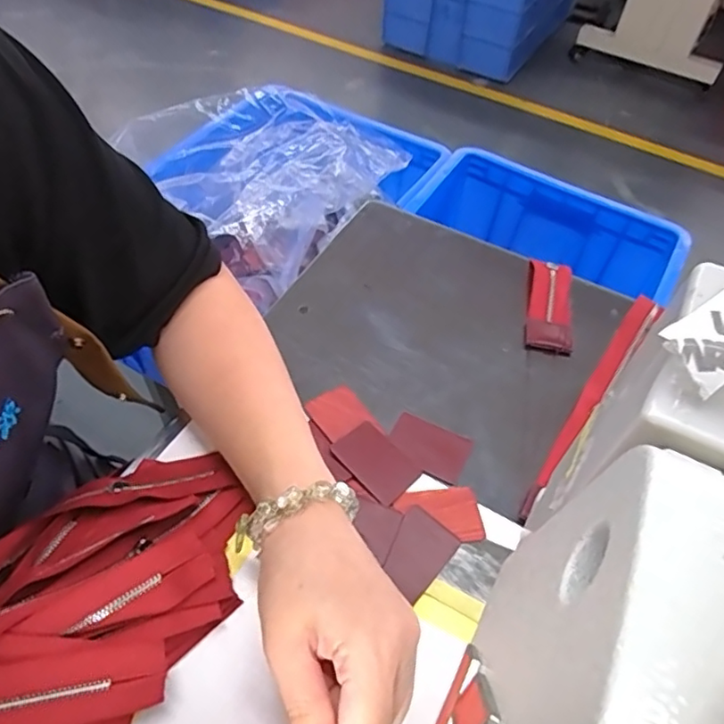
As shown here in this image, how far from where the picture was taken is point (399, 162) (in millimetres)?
804

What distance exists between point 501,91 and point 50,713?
97.98 inches

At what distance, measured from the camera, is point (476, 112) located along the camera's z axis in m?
2.271

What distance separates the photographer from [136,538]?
0.322 meters

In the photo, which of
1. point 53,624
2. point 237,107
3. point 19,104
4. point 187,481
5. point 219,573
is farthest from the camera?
point 237,107

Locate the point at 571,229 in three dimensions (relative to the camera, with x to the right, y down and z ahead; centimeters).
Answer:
(32.7, -20.6, 90.1)

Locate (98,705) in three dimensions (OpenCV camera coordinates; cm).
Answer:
(-11.9, 15.5, 26.2)

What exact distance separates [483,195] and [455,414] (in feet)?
2.072

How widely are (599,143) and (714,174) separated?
42.7cm

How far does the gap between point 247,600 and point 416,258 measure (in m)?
0.301

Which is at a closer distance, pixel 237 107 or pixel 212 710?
pixel 212 710

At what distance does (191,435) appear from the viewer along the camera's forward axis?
37.8 cm

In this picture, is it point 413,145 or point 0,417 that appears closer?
point 0,417

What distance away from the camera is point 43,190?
0.249 m

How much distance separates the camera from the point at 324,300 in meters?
0.454

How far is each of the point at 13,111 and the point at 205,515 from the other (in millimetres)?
222

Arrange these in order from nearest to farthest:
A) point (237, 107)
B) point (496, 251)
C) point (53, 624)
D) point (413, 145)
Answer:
1. point (53, 624)
2. point (496, 251)
3. point (237, 107)
4. point (413, 145)

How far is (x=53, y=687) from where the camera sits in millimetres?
255

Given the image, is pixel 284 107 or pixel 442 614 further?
pixel 284 107

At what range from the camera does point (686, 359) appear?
111 mm

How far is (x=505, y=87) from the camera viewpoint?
7.668 feet

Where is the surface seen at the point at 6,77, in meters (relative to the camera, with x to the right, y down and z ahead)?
(-0.138, -0.111, 0.224)

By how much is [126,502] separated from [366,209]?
0.316m
